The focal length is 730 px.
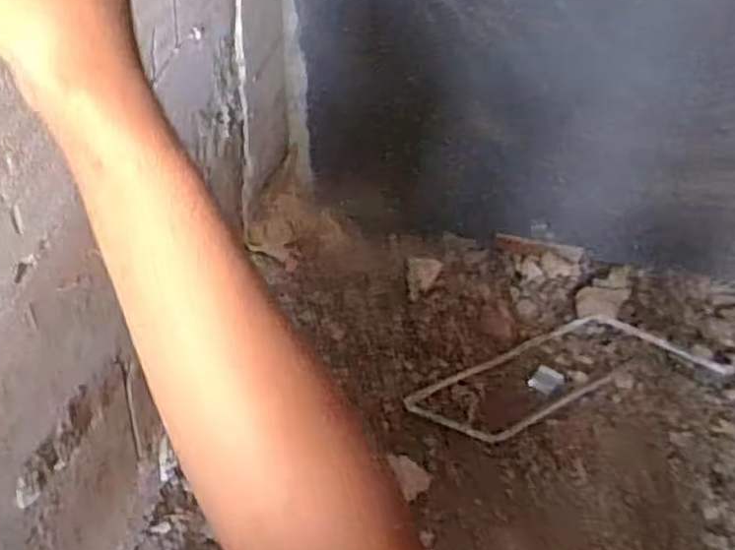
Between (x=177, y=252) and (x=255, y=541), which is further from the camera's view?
(x=255, y=541)

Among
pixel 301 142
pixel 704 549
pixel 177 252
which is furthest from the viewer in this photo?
pixel 301 142

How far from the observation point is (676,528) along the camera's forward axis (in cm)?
104.5

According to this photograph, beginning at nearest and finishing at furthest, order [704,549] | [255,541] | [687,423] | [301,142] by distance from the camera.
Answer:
[255,541] → [704,549] → [687,423] → [301,142]

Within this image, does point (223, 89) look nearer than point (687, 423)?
Yes

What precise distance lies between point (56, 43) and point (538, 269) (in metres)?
1.184

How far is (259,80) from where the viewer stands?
112.1 centimetres

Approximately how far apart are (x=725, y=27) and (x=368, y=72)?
52.4cm

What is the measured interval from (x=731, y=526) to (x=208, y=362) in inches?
39.26

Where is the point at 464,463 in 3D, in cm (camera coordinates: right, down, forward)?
(13.1, 27.8, 108.7)

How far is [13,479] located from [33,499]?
0.137ft

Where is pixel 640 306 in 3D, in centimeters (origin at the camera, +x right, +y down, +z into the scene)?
(44.5, 5.7, 132.4)

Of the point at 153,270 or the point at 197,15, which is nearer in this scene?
the point at 153,270

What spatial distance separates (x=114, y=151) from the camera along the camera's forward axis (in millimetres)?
236

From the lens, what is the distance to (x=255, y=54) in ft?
3.597

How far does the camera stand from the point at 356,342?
125.0 centimetres

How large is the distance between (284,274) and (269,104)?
0.955 feet

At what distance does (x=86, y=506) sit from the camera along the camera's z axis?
638 mm

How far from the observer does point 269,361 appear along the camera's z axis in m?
0.269

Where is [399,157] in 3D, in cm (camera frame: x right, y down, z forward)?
(4.4, -20.3, 131.2)

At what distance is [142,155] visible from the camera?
23.8 centimetres

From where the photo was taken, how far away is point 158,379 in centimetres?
27.3

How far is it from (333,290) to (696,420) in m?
0.589
